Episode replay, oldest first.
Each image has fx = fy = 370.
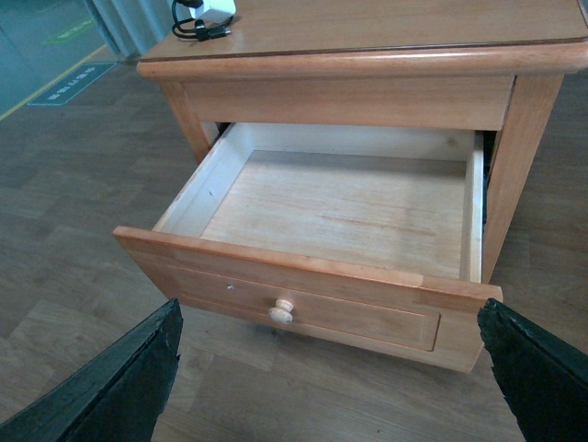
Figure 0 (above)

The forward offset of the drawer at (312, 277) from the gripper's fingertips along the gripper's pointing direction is 0.178 m.
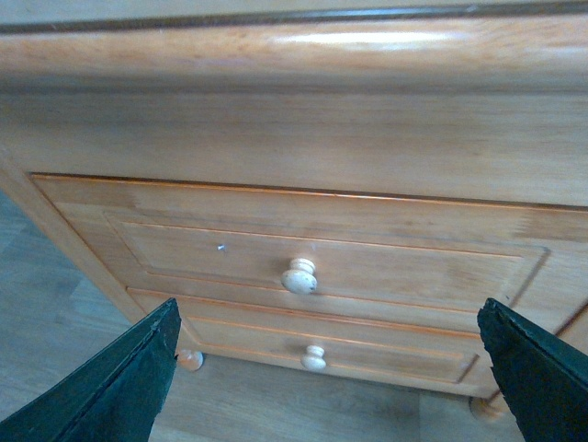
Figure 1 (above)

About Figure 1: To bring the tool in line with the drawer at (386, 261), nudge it right.
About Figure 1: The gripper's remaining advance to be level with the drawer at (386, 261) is 0.118 m.
